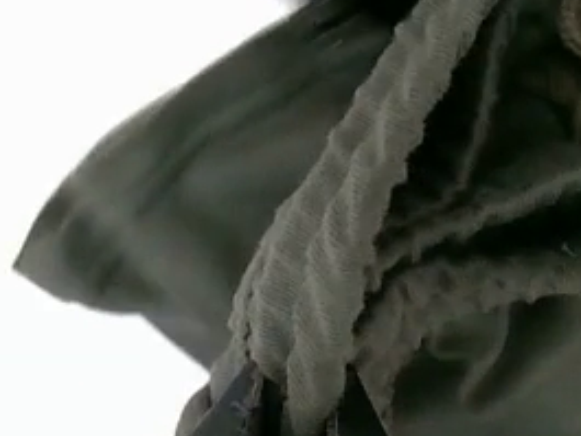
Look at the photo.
1. Between the point at (141, 16) and the point at (509, 12), which is at greater depth?
The point at (141, 16).
2. Between the point at (112, 277) and the point at (329, 419), which is at greater depth?
The point at (112, 277).
3. Between the point at (415, 351) and the point at (101, 415), which is at greater depth?
The point at (101, 415).
4. Let me know the depth of the point at (36, 388). (Unit: cm) A rough figure will do.
Roughly 28 centimeters.
5. Using depth, how far is the point at (415, 351) from the point at (36, 388) (cm)? A rough figure will do.
Roughly 15 centimeters.
6. Calculate the distance from the point at (141, 16) to the point at (329, 419). (Unit: cm) A rough figure will do.
Roughly 17 centimeters.
